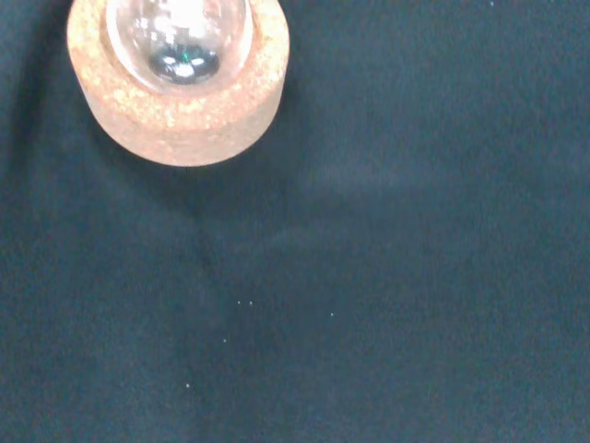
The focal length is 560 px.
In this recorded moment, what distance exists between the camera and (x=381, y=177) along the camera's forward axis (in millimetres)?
225

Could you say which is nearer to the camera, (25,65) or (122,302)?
(122,302)

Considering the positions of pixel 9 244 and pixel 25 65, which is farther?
pixel 25 65

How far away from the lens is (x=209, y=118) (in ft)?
0.62

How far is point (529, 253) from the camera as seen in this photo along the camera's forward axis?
22.2cm

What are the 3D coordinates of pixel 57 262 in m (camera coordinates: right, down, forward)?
(-0.084, 0.014, 0.199)

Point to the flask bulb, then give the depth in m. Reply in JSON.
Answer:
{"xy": [180, 38], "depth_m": 0.188}

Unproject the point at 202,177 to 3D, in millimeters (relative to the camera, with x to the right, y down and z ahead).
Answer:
(-37, -17, 216)

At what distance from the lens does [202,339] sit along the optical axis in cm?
19.6

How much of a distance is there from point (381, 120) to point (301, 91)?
35 mm

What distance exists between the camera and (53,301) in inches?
7.66

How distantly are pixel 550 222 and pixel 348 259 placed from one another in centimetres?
8.5

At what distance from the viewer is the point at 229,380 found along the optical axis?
0.631 ft

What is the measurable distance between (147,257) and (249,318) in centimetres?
4.3

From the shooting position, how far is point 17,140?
0.697ft

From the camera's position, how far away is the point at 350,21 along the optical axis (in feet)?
0.82
